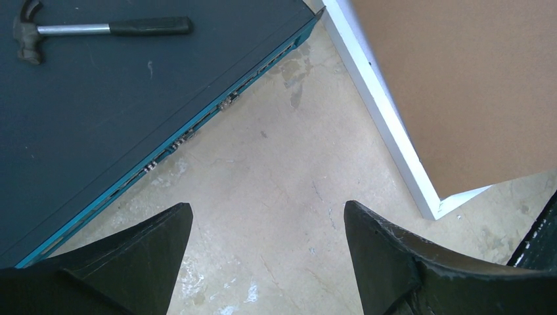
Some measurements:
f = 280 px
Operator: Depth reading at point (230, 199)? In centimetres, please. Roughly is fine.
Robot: 34 cm
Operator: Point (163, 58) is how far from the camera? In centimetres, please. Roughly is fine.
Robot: 30 cm
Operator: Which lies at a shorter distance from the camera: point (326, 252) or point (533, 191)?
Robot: point (326, 252)
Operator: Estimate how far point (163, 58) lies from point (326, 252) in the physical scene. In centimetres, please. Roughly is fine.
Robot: 30 cm
